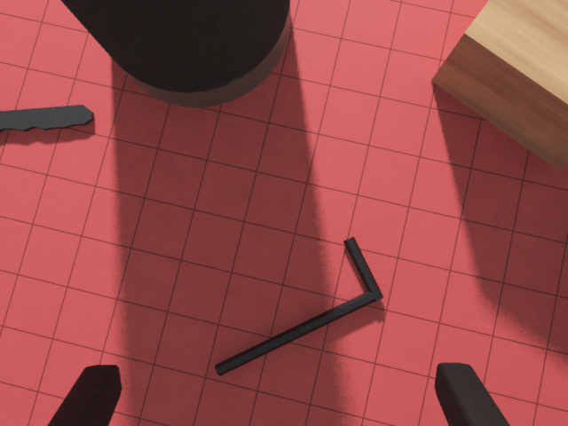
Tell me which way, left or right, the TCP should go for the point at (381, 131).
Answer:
Right.
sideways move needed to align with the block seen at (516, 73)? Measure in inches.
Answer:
2.5 in right.
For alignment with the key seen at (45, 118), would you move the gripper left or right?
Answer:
Left.
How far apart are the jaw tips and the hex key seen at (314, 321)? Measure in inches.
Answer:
About 2.1 in.
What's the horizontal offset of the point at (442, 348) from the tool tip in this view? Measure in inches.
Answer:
2.1 in right.
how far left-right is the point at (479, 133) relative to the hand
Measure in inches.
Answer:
2.7 in right.
